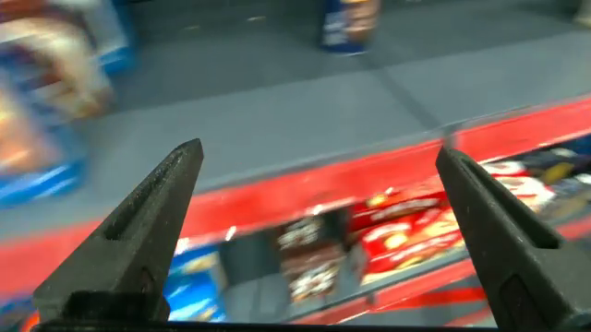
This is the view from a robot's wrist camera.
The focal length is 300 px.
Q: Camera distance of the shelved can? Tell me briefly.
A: Around 0.351 m.
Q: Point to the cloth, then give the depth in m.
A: No cloth in view, so I can't say.
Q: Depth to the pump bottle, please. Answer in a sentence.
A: I don't see a pump bottle.
